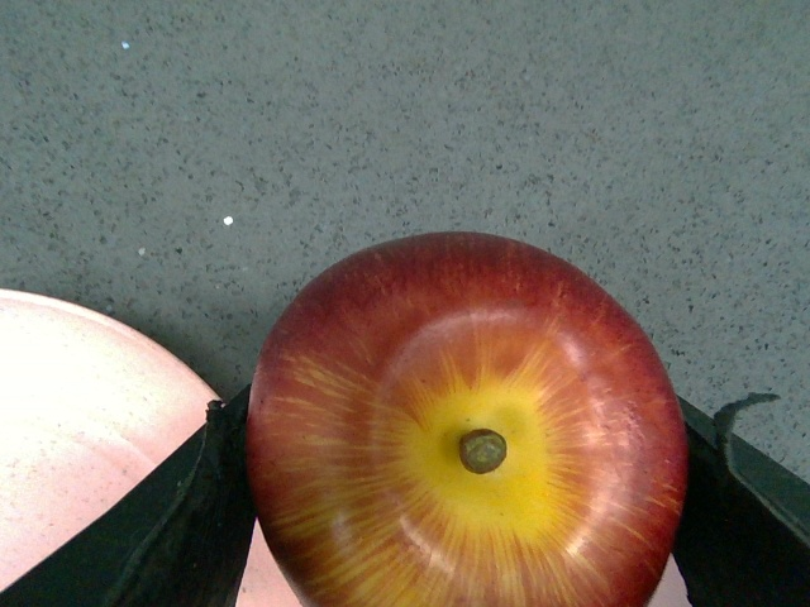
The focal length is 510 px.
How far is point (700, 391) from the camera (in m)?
0.207
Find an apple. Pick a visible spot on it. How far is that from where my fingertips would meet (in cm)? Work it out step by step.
Where the fingertips would meet: pixel (455, 402), depth ≈ 10.2 cm
Apple: pixel (468, 436), depth ≈ 7.0 cm
Ahead = object depth - fingertip depth = 7.0 - 10.2 = -3.2 cm
Right of the fingertips ≈ -0.1 cm
Down from the fingertips ≈ -0.1 cm
Straight-line distance = sqrt(ahead^2 + right^2 + down^2) = sqrt((-3.2)^2 + (-0.1)^2 + (-0.1)^2) = 3.2 cm
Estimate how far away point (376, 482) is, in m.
0.068
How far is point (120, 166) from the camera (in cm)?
20.9
